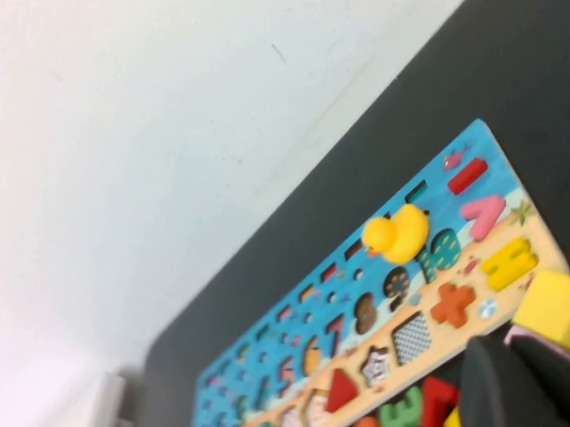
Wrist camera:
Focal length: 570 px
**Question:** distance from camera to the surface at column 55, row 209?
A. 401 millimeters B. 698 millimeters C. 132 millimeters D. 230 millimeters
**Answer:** B. 698 millimeters

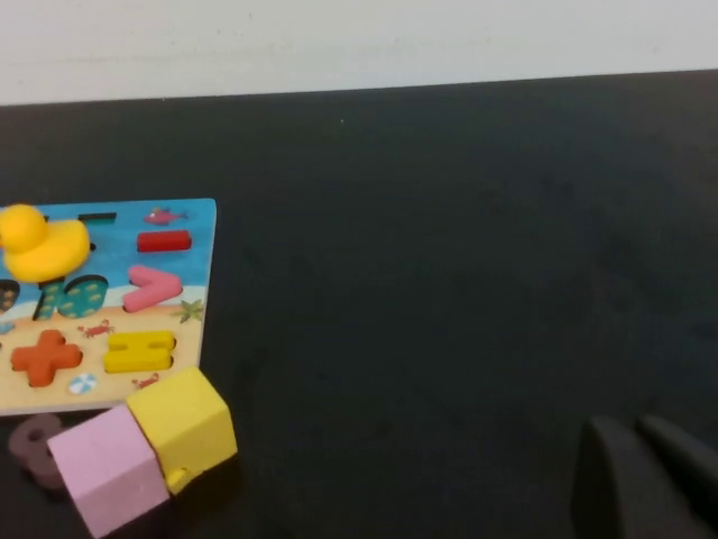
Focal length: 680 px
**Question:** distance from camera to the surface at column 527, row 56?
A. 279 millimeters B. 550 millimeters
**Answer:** B. 550 millimeters

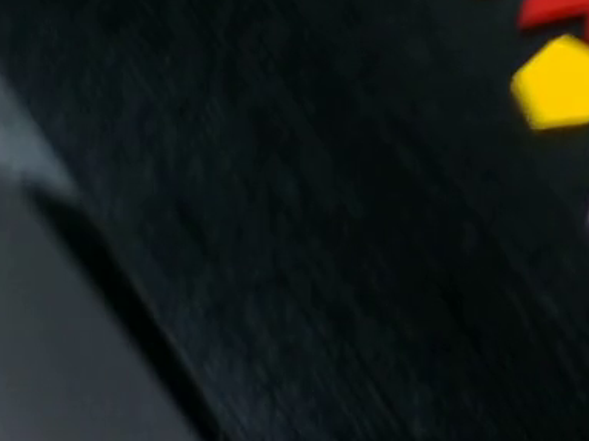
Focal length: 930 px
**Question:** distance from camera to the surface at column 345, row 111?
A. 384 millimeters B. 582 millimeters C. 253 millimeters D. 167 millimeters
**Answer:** A. 384 millimeters

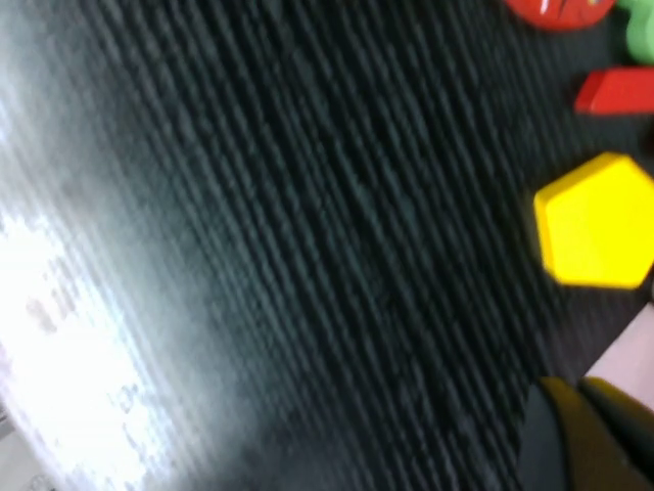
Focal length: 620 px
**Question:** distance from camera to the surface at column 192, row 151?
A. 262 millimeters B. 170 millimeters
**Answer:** B. 170 millimeters

